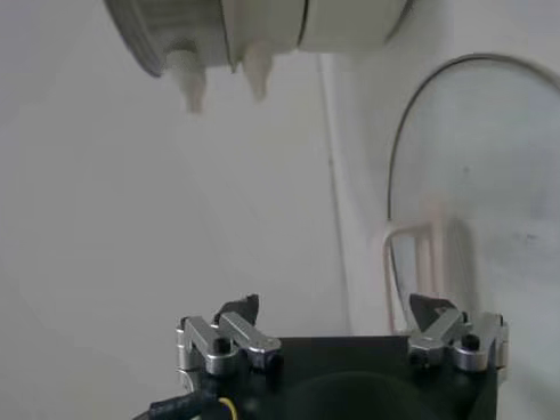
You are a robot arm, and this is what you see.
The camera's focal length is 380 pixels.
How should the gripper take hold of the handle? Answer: Line up the open jaws on either side of the handle's bar, then close them firmly before pulling gently.
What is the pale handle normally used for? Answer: It is normally gripped to pull something open or push it shut.
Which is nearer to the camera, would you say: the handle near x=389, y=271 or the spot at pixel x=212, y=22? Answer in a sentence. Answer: Of the handle near x=389, y=271 and the spot at pixel x=212, y=22, the one in front from the camera's view is the spot at pixel x=212, y=22.
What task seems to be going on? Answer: The gripper seems to be approaching a pale handle, perhaps to open a round door.
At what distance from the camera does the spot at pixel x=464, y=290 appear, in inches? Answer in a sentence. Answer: The spot at pixel x=464, y=290 appears at a camera distance of 10.5 in.
